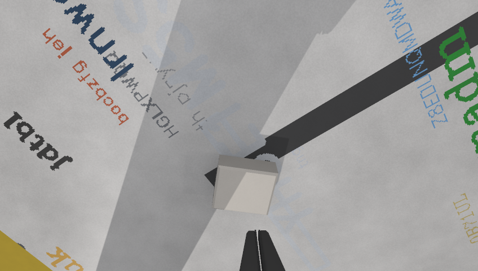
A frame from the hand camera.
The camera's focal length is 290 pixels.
<question>My fingers need to get to the spot at (x=280, y=93). Left or right, up or down, forward or back, by how much each? Reply in plain English.</question>
<answer>Should be 1.8 cm right, 3.8 cm up and 6.5 cm forward.</answer>
<question>How far do the fingertips need to slide left or right to match up with the block? Reply in plain English.</question>
<answer>0.3 cm left, approximately.</answer>
<question>Need to align with the spot at (x=395, y=81): what's my horizontal and vertical correction? Reply in plain English.</question>
<answer>Jog 8.0 cm right and 4.5 cm up.</answer>
<question>Along the approach direction, how far is the block past the fingertips? Reply in plain English.</question>
<answer>About 4.9 cm.</answer>
<question>To grab the spot at (x=63, y=229), do I steer left or right? Reply in plain English.</question>
<answer>Left, as far as I can tell.</answer>
<question>What forward advance puts the fingertips level with the spot at (x=395, y=81)? Reply in plain English.</question>
<answer>6.5 cm.</answer>
<question>Estimate the distance between the camera and the spot at (x=63, y=229). Reply in plain English.</question>
<answer>The depth is 19.6 cm.</answer>
